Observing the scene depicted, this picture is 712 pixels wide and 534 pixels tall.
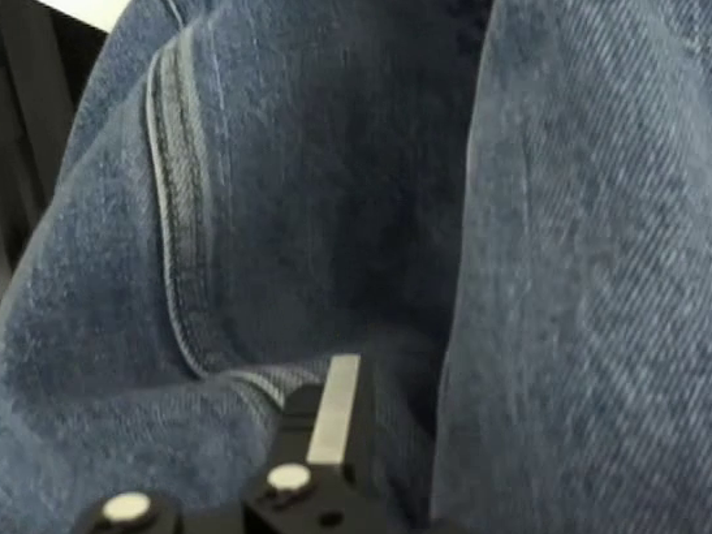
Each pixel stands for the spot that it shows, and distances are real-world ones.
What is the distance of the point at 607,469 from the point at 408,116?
0.462 feet

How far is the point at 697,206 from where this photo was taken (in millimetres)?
152

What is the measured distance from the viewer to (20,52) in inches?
40.55

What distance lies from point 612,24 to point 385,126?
0.10 m

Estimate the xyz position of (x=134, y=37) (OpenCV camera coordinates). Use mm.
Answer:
(-64, -67, 267)

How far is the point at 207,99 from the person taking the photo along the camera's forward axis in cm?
23.6

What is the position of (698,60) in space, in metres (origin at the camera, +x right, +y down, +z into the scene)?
(0.066, -0.040, 0.168)

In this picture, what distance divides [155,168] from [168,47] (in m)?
0.04

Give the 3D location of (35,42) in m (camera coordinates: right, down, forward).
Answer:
(-0.353, -0.250, 1.034)

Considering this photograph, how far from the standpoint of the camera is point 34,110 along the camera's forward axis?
3.440 feet

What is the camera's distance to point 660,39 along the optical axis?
16.6cm

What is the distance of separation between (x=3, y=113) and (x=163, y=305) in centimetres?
87.9

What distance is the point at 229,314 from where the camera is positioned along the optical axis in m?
0.23

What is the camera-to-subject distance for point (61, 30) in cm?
107.1

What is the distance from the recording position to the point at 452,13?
26.7 cm

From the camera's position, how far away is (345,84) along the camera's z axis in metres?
0.25
